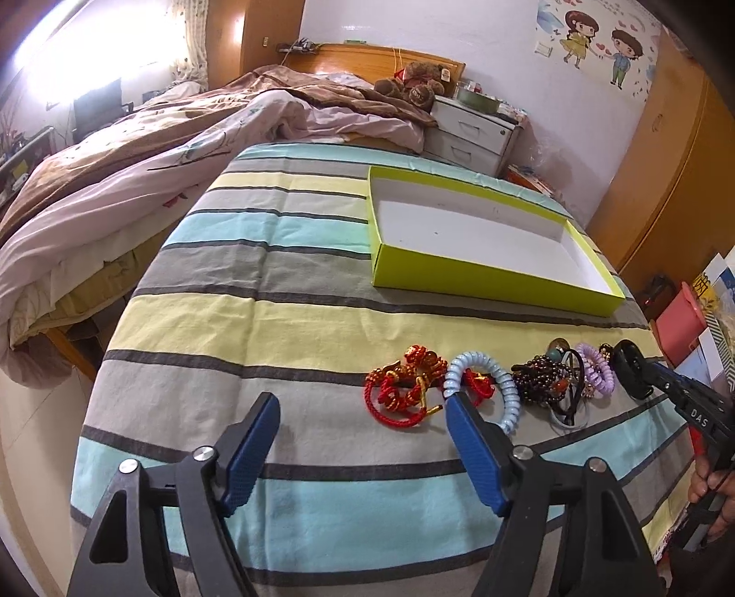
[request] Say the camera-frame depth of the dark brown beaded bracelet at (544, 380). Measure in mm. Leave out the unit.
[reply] 143
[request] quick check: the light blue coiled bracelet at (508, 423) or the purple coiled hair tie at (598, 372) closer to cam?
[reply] light blue coiled bracelet
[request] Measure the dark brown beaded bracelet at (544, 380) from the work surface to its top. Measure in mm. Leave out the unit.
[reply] 21
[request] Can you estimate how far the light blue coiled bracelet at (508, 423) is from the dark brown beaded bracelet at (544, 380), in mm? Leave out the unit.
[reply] 36
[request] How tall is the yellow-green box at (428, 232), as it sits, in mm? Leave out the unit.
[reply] 36
